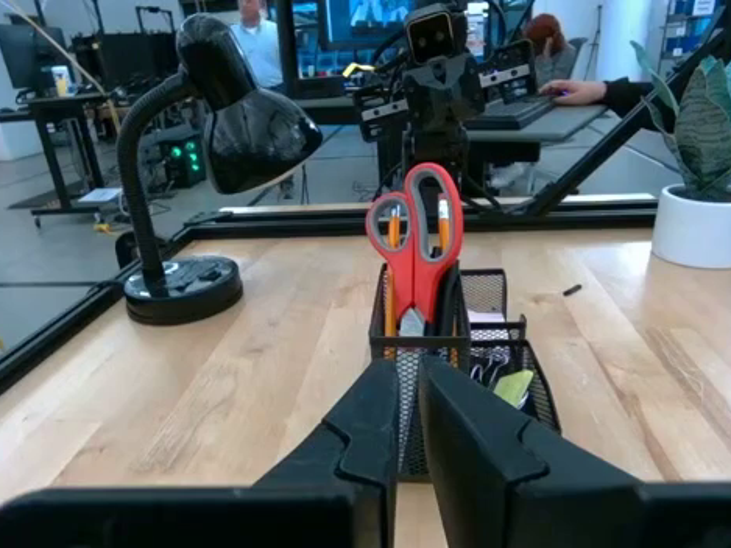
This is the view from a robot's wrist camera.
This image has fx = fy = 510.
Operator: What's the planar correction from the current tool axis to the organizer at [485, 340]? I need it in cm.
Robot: Right 8.2 cm / down 10.6 cm
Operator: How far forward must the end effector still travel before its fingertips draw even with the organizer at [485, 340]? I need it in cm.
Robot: Approx. 23.2 cm
